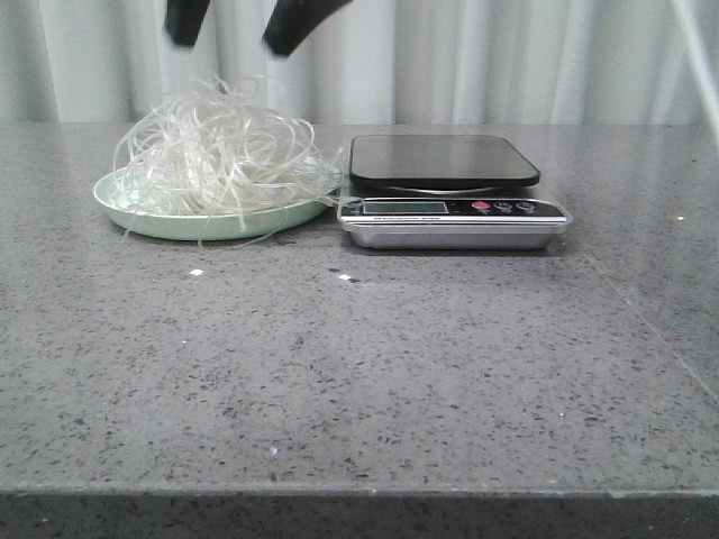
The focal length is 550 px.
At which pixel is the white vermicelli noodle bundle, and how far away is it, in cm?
(192, 153), 34.6 cm
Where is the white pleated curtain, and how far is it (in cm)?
(63, 62), 73.5 cm
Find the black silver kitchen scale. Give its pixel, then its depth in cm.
(437, 191), 37.9 cm
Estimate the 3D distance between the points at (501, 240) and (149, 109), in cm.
66.4
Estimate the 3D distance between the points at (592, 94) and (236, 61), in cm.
52.2
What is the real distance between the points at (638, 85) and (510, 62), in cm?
19.1
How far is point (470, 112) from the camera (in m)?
0.755
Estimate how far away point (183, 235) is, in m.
0.352
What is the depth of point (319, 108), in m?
0.828
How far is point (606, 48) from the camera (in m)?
0.798
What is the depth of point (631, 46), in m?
0.789
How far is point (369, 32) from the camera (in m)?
0.723
